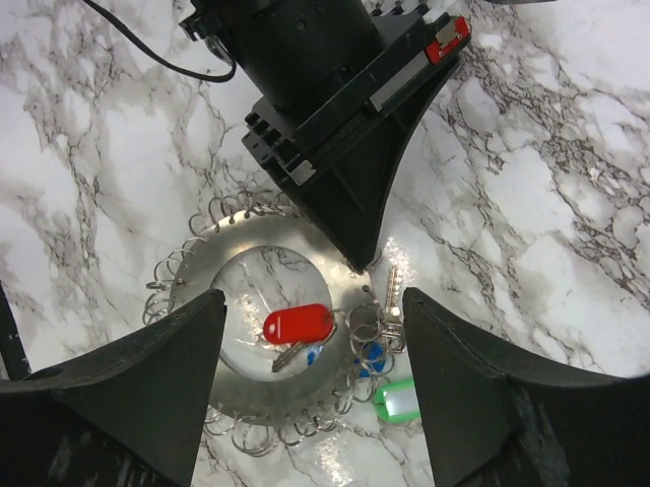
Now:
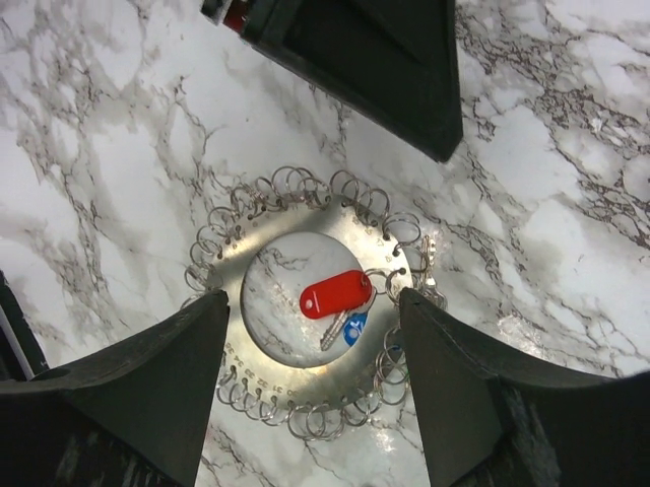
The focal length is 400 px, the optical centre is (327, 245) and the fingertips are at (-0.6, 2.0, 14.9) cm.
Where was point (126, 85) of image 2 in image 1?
[150, 69]
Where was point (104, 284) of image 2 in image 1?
[95, 261]
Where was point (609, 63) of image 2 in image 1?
[610, 121]
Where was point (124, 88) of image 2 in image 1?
[147, 71]
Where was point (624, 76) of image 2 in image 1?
[621, 134]
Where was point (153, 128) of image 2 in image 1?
[172, 114]
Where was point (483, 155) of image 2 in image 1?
[490, 187]
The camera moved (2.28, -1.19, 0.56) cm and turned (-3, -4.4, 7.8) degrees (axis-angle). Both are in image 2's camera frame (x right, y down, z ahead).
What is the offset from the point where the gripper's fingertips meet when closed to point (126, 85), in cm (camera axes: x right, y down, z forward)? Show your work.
In image 1: (150, 69)
Lens distortion: small
Corrected for the turn = (150, 69) rotated by (3, 4.4, -7.8) degrees = (159, 73)
Shift in x = 159 - 126 = 33 px
Pixels from centre = 159 - 327 = -168 px
Depth = (focal length * move right - pixels from centre * move ahead) / shift = (400 * 2.28 - (-168) * 0.56) / 33 = (912 - (-94.08)) / 33 = 1006.08 / 33 = 30.5 cm
Right of the camera: about -15.5 cm
Down from the camera: about -12.4 cm
From the fingertips = (right, down, depth) - fingertips = (-15.5, -12.4, 30.5) - (-0.6, 2.0, 14.9) = (-14.9, -14.4, 15.6) cm
If I closed now, would that point be between the fingertips? no
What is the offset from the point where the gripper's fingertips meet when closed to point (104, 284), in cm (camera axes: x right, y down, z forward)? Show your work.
In image 1: (95, 261)
Lens distortion: small
Corrected for the turn = (95, 261) rotated by (3, 4.4, -7.8) degrees = (138, 268)
Shift in x = 138 - 104 = 34 px
Pixels from centre = 138 - 327 = -189 px
Depth = (focal length * move right - pixels from centre * move ahead) / shift = (400 * 2.28 - (-189) * 0.56) / 34 = (912 - (-105.84)) / 34 = 1017.84 / 34 = 29.9 cm
Right of the camera: about -16.8 cm
Down from the camera: about 3.0 cm
From the fingertips = (right, down, depth) - fingertips = (-16.8, 3.0, 29.9) - (-0.6, 2.0, 14.9) = (-16.2, 1.0, 15.0) cm
If I closed now, would that point be between the fingertips? no
